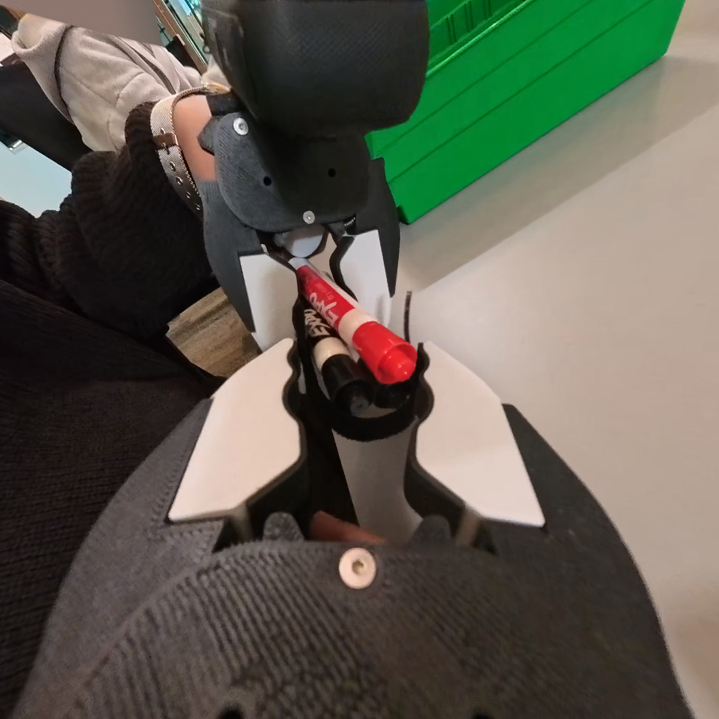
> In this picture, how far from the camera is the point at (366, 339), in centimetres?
12.0
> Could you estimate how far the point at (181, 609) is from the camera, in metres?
0.045
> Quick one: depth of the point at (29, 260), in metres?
0.245
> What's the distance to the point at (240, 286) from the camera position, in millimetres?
153
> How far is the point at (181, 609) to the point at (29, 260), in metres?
0.335
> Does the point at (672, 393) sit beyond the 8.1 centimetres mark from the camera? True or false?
True.
